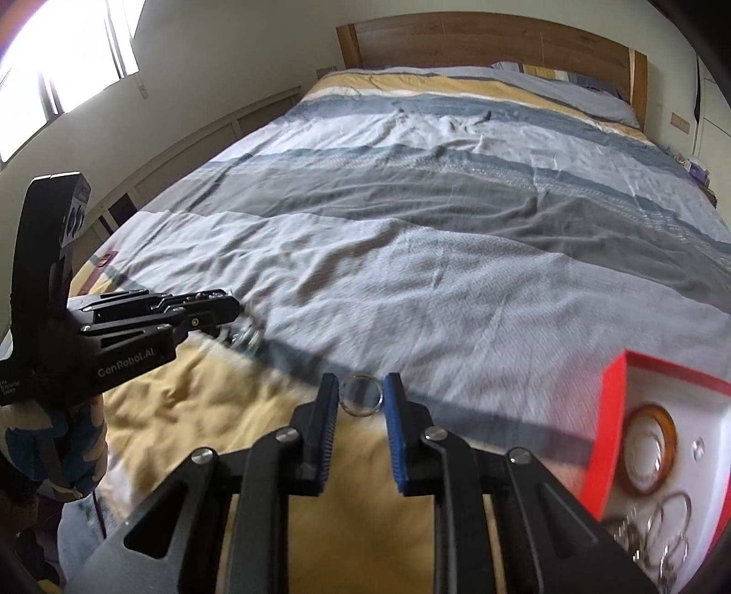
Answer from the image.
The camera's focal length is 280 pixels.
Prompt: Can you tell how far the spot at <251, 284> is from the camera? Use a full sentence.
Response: The depth of the spot at <251, 284> is 28.8 centimetres.

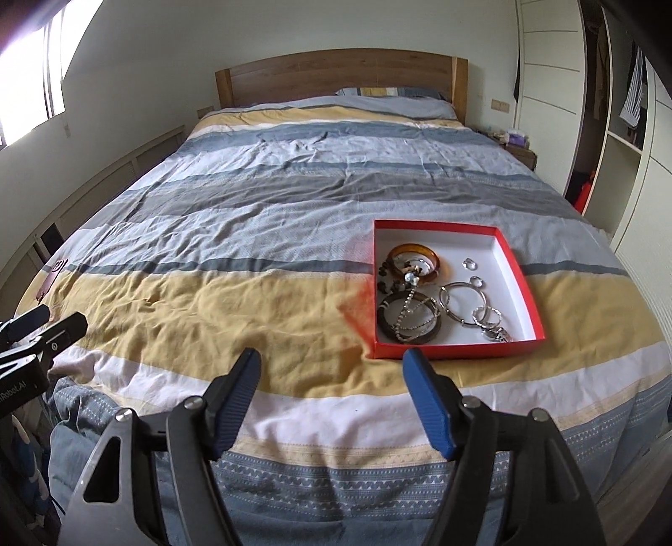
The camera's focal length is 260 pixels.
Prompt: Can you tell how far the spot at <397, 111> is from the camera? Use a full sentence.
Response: The depth of the spot at <397, 111> is 126.9 centimetres.

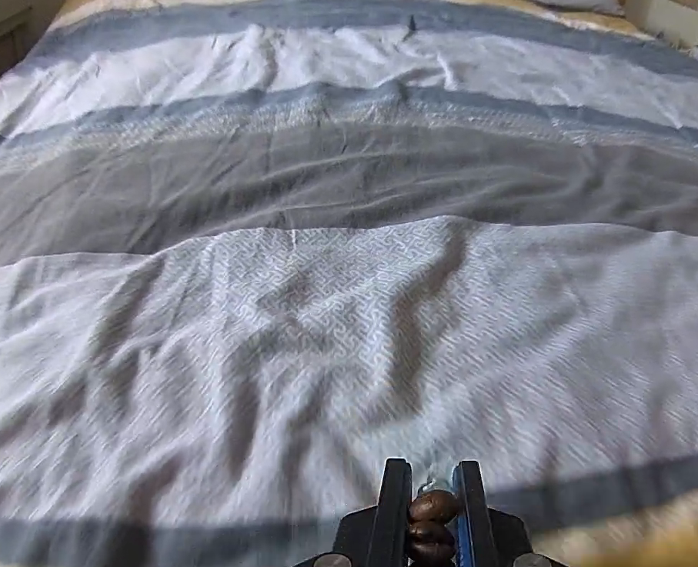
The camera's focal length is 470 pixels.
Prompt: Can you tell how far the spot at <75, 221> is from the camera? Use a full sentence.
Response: The depth of the spot at <75, 221> is 31.2 centimetres.

